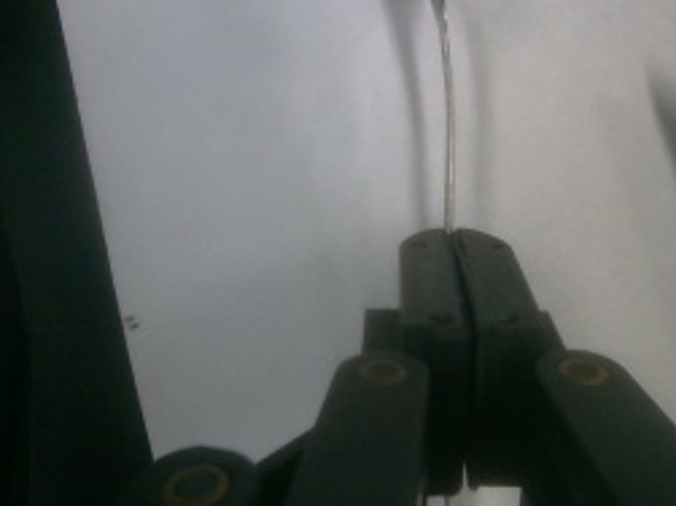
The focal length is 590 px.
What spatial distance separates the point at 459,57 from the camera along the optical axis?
0.114 meters

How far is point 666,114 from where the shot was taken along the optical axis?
0.111 m

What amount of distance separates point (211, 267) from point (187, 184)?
1.7cm

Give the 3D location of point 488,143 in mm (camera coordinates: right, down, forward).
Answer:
(31, -22, 115)

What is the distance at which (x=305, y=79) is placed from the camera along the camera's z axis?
4.61 inches

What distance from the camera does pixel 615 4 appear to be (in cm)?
11.0

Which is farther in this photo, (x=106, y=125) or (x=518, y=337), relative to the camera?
(x=106, y=125)

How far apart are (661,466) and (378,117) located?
0.082 metres

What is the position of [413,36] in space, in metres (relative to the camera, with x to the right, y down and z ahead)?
(0.015, -0.043, 0.115)

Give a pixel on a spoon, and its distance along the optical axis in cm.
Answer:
(445, 74), 11.5 cm

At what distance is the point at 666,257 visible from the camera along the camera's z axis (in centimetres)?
11.4

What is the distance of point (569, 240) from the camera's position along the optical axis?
115mm

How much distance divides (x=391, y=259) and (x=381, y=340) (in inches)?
1.52

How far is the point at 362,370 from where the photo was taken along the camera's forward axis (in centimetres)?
7.2

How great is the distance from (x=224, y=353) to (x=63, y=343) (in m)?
0.032

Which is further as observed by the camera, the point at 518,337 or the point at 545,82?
the point at 545,82

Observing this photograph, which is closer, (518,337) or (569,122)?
(518,337)

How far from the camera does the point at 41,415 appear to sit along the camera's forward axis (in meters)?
0.125
